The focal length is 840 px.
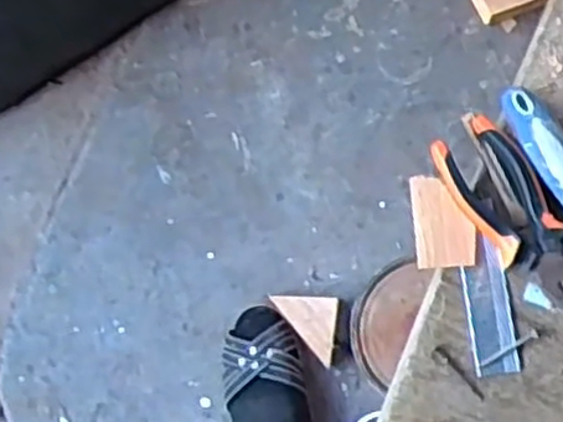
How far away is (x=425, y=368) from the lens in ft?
1.885

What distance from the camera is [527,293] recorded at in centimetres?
57.8

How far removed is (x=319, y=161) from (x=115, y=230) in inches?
11.18

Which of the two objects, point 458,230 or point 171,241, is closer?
point 458,230

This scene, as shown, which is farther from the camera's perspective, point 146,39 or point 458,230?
point 146,39

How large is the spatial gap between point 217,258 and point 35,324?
10.30 inches

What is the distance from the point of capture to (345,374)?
1.083 m

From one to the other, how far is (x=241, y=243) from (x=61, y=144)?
0.946 feet

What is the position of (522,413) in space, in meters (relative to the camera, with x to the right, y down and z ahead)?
(0.166, 0.140, 0.569)

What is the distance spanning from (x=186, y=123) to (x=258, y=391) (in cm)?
36.6

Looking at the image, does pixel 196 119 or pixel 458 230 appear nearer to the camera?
pixel 458 230

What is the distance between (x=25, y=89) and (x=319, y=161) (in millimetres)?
432

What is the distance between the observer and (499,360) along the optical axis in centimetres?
57.3

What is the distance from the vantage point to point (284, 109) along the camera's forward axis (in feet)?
3.688

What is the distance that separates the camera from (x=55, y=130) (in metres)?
1.196

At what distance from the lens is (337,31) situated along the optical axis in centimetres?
113.4

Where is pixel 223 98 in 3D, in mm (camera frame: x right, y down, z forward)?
(-76, -151, 1141)

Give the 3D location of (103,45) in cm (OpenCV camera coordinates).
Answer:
(-24.6, -23.1, 119.5)

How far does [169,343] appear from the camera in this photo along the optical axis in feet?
3.664

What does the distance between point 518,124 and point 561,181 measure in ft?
0.160

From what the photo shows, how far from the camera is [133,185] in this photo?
1.151 m
